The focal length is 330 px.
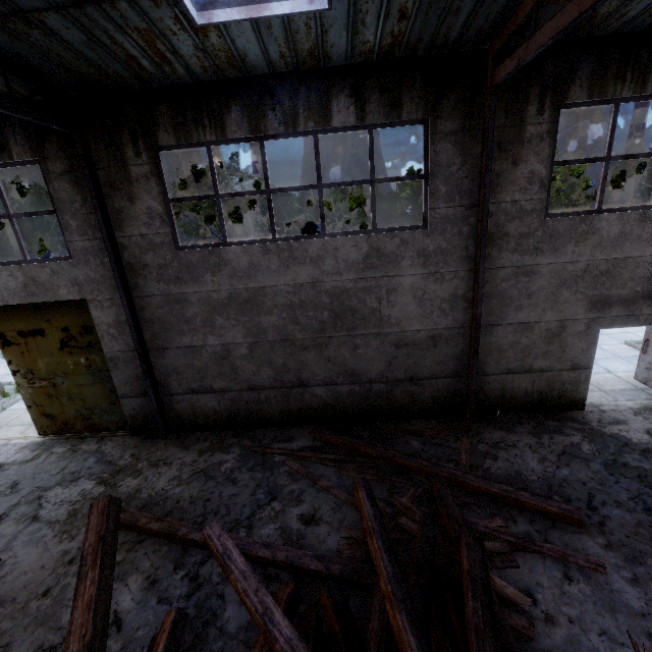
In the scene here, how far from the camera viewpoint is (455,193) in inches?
266

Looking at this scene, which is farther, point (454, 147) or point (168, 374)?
point (168, 374)

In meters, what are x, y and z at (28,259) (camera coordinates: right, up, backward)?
(-6.88, 1.54, -7.52)

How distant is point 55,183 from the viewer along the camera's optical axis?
692 cm

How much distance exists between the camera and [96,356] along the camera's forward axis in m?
8.45

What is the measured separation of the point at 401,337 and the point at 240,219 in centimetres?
2262

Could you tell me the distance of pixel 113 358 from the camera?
27.0 feet

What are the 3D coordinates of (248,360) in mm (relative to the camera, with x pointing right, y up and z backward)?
(-1944, -851, -8133)

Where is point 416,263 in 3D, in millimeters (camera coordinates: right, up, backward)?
(2005, 1393, -7250)

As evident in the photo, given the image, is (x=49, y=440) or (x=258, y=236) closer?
(x=49, y=440)

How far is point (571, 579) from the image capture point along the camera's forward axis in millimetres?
4727

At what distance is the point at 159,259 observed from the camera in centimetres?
738

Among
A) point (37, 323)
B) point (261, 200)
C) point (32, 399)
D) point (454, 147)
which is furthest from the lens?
point (261, 200)

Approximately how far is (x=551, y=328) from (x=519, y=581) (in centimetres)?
529

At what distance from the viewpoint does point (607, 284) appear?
7.29 m

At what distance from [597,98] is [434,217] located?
3.54 m

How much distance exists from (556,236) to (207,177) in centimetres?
2341

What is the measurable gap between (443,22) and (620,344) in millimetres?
12384

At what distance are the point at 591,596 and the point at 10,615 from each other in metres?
8.45

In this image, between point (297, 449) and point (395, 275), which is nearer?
point (395, 275)

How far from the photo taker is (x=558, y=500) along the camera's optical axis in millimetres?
5949

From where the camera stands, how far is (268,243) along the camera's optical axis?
283 inches

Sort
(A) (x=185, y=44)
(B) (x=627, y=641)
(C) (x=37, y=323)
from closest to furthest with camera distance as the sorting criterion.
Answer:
(B) (x=627, y=641) < (A) (x=185, y=44) < (C) (x=37, y=323)
